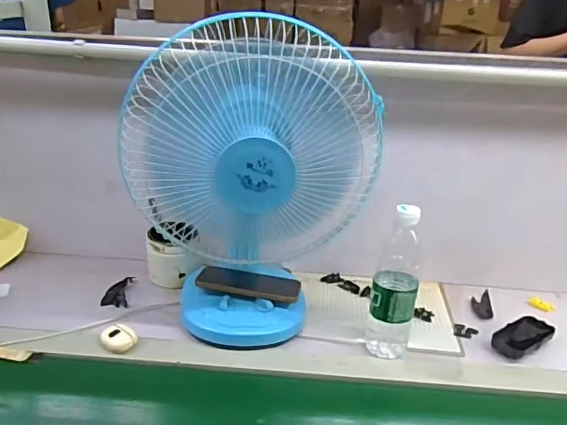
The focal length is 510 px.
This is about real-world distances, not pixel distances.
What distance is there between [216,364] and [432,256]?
0.471 m

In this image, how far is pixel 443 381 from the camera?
28.17 inches

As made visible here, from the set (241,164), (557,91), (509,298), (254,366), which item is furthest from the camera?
(509,298)

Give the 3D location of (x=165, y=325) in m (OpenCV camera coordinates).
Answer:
(-0.192, 0.186, 0.805)

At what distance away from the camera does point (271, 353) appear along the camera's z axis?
0.736 metres

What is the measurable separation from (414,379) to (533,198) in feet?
1.342

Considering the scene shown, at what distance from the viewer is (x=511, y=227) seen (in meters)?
0.928

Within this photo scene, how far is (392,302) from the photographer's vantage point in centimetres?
71.2

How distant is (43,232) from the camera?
98.5 cm

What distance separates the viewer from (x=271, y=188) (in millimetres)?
625

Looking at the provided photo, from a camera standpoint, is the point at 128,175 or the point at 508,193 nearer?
the point at 128,175

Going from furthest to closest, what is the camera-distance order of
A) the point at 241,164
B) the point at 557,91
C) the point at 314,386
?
the point at 314,386 > the point at 557,91 > the point at 241,164

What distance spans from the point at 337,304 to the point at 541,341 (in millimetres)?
321

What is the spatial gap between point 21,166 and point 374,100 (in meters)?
0.688

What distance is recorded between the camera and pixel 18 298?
0.852m

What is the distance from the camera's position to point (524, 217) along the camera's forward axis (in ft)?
3.025

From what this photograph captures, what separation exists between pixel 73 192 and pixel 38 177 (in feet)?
0.227

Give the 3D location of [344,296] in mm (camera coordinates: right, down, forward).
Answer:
(107, 154, 904)

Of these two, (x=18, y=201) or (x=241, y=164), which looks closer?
(x=241, y=164)

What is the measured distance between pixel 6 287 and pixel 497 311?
0.855 metres

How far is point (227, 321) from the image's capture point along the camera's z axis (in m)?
0.749

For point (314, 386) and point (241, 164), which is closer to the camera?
point (241, 164)

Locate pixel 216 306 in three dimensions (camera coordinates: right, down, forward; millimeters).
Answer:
(-104, 145, 761)
